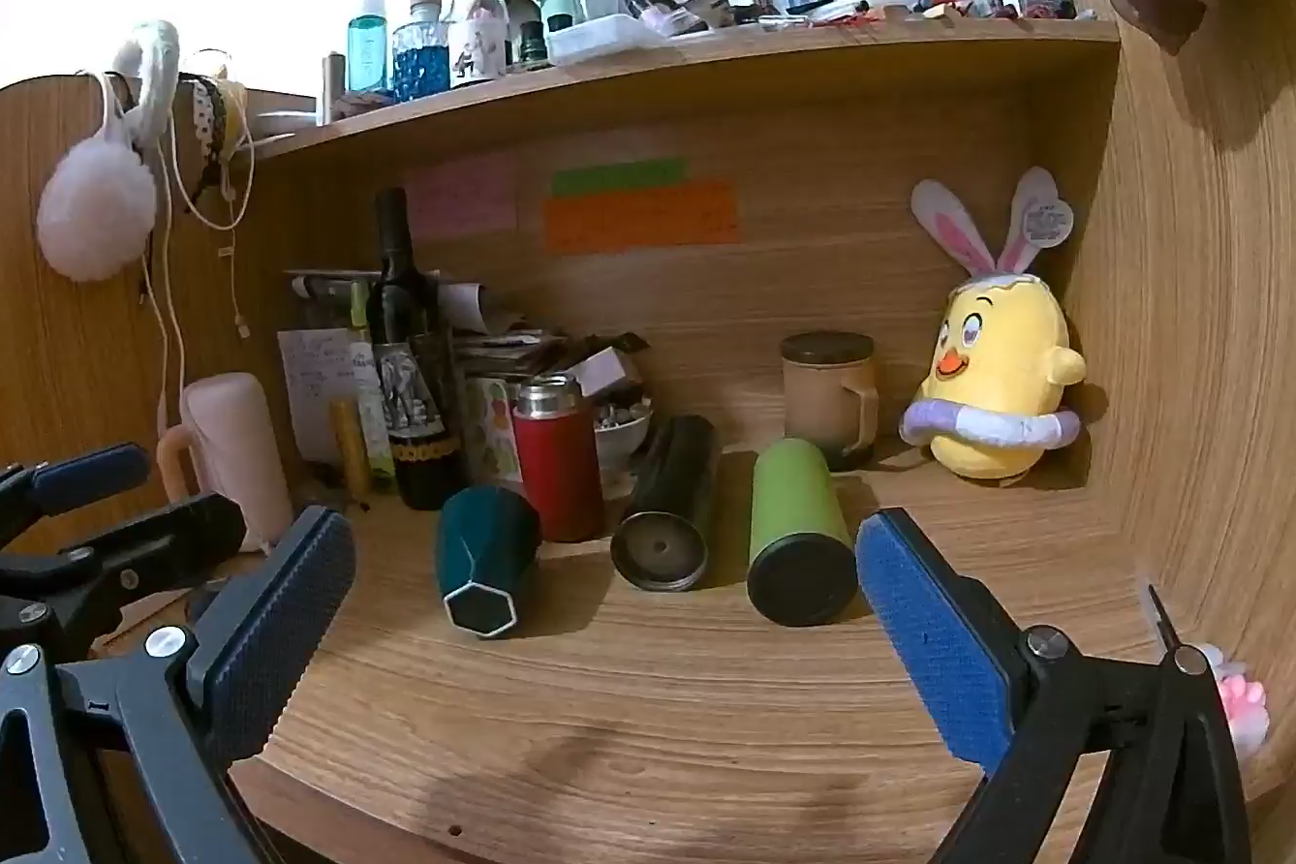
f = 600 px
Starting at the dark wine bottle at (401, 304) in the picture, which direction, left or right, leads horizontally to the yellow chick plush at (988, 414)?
right
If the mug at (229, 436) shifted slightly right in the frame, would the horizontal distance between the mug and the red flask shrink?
yes
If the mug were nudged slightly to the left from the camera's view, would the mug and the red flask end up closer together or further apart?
further apart
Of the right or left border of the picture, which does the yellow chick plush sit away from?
left
